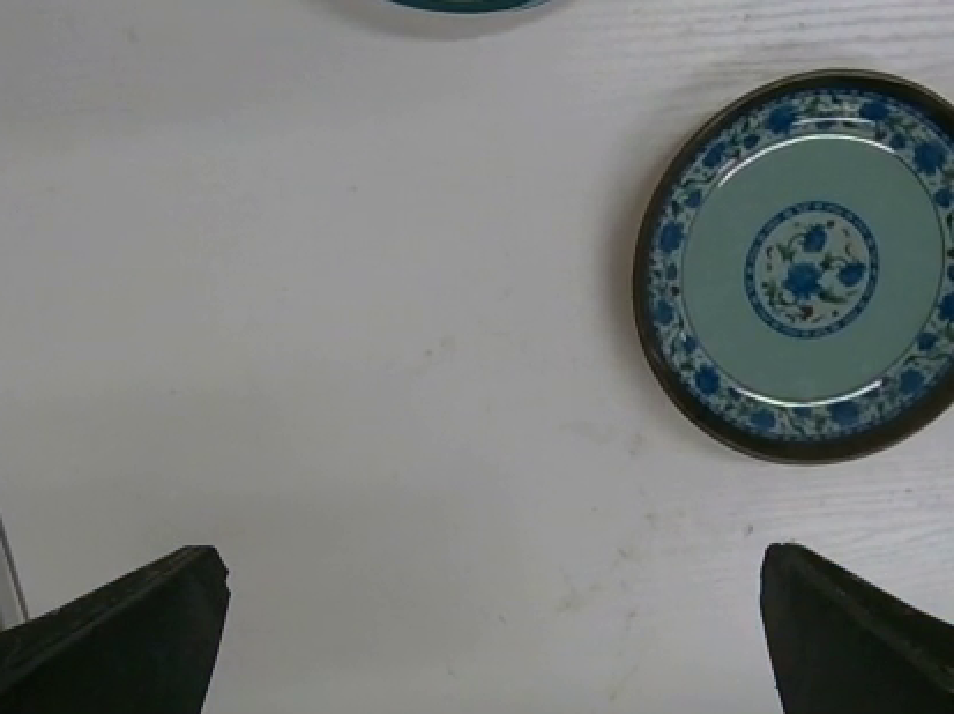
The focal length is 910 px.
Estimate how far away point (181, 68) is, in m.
0.346
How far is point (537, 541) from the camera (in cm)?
40.1
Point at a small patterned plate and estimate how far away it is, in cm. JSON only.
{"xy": [825, 266], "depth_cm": 36.1}
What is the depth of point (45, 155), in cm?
35.4
